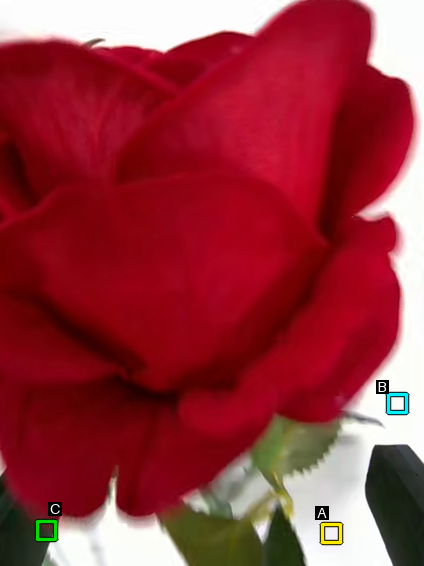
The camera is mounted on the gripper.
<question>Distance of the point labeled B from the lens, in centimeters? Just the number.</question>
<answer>10.7</answer>
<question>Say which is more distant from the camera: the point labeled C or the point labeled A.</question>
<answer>point labeled A</answer>
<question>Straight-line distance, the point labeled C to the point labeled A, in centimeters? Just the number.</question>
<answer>9.8</answer>
